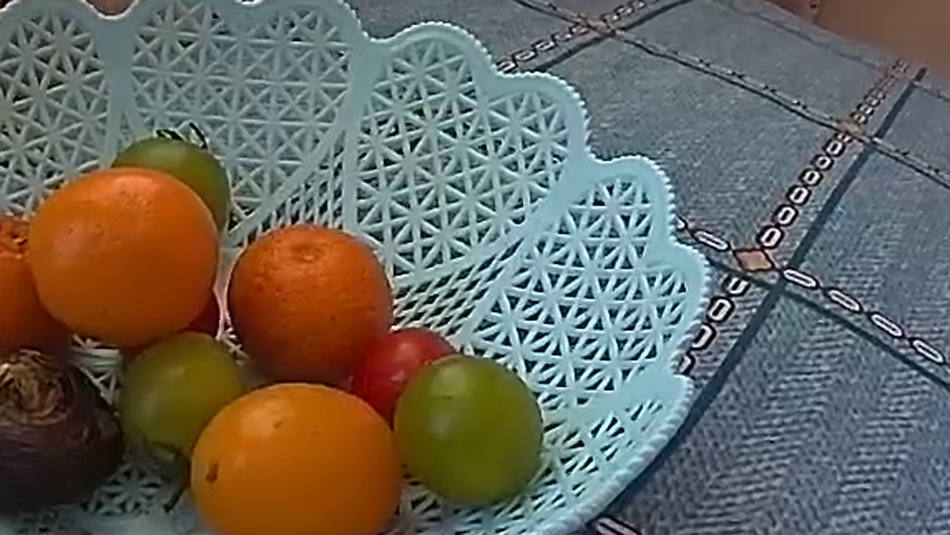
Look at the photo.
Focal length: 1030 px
(1) Imagine looking back at the camera from the far side of the scene. Would the dark brown fruit at pixel x=24, y=434 be on your left or right compared to the green tomato at pixel x=465, y=411?
Solution: Right.
(2) For someone standing opposite the camera and facing it, is the dark brown fruit at pixel x=24, y=434 to their right or left of the green tomato at pixel x=465, y=411?
Solution: Right.
